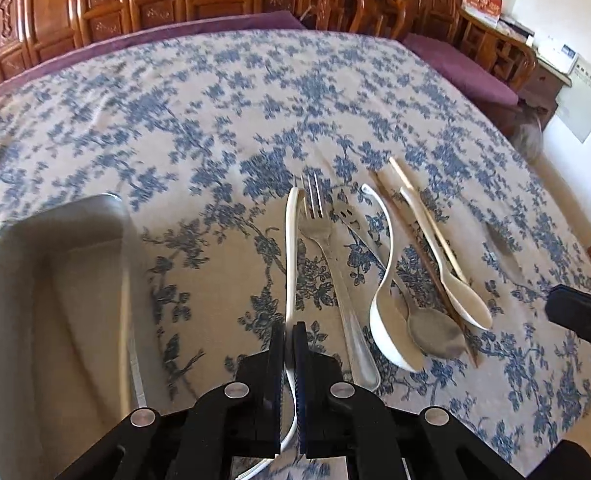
point (300, 221) depth value (cm): 25.2
point (261, 34) z distance from camera (cm): 51.9
lens-to-point (160, 104) distance (cm): 33.9
3D distance between point (261, 34) and point (321, 341) (cm): 59.9
depth difference (point (119, 44) farther than point (514, 210)) (cm): 44.8
point (55, 120) distance from point (119, 44) (cm): 72.1
estimated depth of point (55, 120) (cm): 31.5
spatial distance point (160, 104) to point (300, 221) (cm): 25.8
